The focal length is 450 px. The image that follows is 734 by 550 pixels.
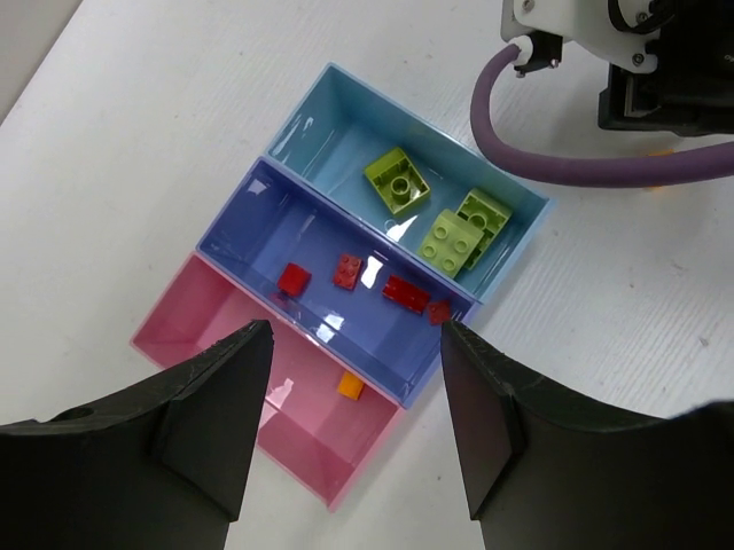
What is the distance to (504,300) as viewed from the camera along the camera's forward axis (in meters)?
0.326

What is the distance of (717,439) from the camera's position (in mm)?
34

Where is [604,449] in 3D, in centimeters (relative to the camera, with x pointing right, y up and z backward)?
(2.4, -1.7, -4.6)

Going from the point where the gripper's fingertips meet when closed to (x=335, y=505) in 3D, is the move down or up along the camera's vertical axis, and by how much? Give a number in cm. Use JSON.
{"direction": "down", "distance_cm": 11.2}

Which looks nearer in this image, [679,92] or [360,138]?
[679,92]

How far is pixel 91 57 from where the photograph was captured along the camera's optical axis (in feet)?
1.276

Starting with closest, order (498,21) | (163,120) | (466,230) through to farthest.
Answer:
1. (466,230)
2. (498,21)
3. (163,120)

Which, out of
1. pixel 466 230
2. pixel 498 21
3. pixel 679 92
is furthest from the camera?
pixel 498 21

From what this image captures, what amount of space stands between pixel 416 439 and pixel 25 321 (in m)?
0.337

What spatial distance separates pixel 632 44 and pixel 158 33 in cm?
36.5

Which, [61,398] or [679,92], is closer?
[679,92]

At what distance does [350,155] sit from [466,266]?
0.406ft

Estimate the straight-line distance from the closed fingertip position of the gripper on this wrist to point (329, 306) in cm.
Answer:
19.0

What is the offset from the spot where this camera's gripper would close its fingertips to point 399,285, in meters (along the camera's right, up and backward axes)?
(0.027, 0.013, -0.171)

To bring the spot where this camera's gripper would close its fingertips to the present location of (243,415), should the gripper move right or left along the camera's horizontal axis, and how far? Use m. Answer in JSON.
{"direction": "left", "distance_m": 0.028}

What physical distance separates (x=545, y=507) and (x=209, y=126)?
0.379 metres

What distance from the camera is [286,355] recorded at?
340 millimetres

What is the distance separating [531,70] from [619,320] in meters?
0.183

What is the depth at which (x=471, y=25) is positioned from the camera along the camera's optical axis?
34.8 centimetres

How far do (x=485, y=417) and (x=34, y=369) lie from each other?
1.356ft

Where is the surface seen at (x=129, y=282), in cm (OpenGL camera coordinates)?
(-19.7, -0.1, -36.5)

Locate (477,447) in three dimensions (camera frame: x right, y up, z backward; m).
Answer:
(0.023, -0.036, -0.098)

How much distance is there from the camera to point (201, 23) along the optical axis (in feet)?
1.241

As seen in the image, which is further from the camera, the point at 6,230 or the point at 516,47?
the point at 6,230

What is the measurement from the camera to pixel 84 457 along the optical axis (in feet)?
0.179

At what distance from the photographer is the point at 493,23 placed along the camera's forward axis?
0.345 metres

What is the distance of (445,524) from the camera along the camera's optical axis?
31.7 centimetres
